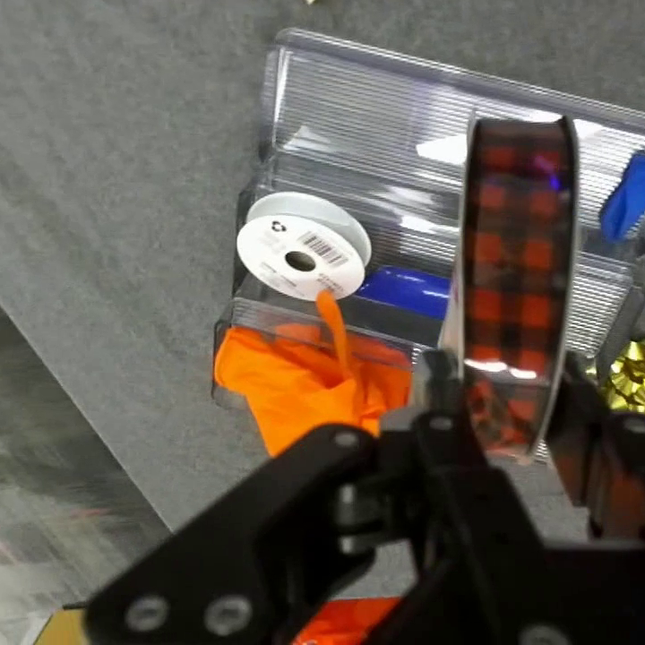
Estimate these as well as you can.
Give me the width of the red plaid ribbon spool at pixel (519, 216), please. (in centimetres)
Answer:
2.5 centimetres
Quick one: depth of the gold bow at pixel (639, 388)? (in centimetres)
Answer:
47.5 centimetres
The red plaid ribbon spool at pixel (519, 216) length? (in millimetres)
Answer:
80 millimetres
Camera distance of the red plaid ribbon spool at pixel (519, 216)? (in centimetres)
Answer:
14.8 centimetres
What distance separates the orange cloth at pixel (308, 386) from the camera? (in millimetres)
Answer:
380 millimetres
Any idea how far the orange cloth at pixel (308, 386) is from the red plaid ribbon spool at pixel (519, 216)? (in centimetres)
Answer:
25.0 centimetres
